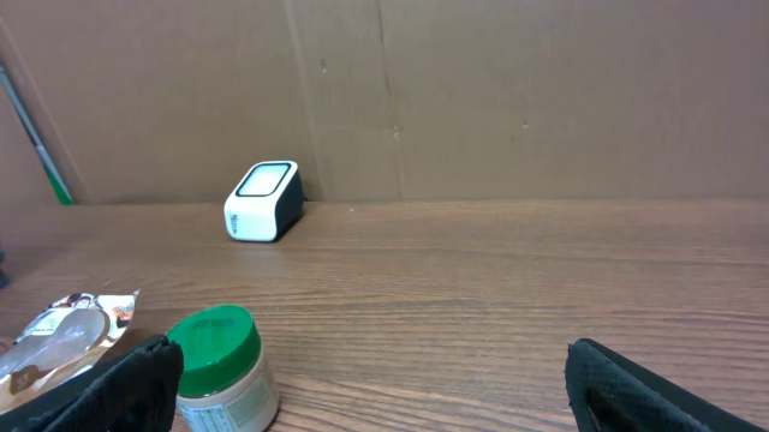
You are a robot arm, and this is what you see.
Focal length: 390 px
### Please state the horizontal and vertical adjustment that aligns the gripper's axis with the jar near x=228, y=396.
A) left by 103 millimeters; up by 148 millimeters
B) right by 103 millimeters; up by 148 millimeters
C) right by 103 millimeters; down by 148 millimeters
D) left by 103 millimeters; down by 148 millimeters
D)

### How much further along its pointing direction must the tool tip go to reach the level of the jar near x=228, y=396?
A) 227 millimeters
B) 113 millimeters
C) 160 millimeters
B)

